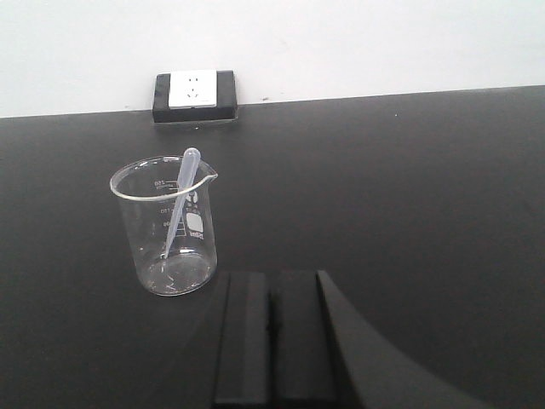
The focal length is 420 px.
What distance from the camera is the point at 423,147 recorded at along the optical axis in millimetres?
605

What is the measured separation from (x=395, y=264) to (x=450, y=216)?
0.354 ft

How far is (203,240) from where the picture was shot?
35.0 cm

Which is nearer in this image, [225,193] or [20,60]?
[225,193]

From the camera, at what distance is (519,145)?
592mm

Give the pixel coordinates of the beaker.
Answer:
[140, 247]

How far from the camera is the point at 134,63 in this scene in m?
0.808

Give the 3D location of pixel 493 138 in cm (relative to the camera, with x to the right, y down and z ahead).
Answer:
(32.5, -7.7, 62.3)

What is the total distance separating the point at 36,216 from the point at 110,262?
15.4 centimetres

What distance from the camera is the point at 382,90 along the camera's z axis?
2.802 ft

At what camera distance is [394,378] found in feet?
0.237

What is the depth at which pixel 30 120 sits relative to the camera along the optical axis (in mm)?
826

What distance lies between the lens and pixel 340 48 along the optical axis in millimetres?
810

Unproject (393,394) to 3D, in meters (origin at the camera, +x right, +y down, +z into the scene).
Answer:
(0.020, 0.033, 0.068)

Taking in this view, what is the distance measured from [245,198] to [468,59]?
0.597 m

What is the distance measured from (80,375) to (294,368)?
265 mm

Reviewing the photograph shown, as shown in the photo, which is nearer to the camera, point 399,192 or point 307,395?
point 307,395

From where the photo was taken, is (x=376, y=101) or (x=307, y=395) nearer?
(x=307, y=395)
